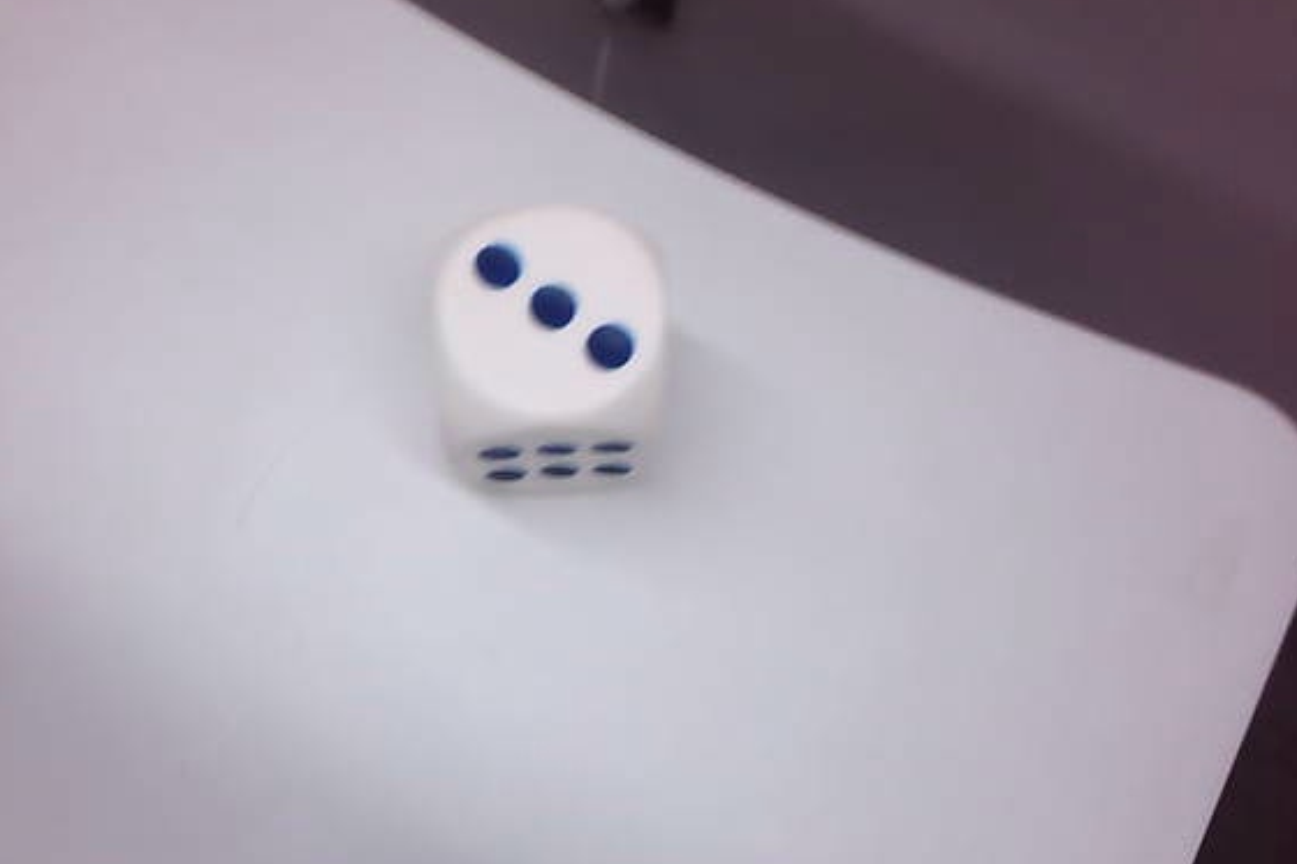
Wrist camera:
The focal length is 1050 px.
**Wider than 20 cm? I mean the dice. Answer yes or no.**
no

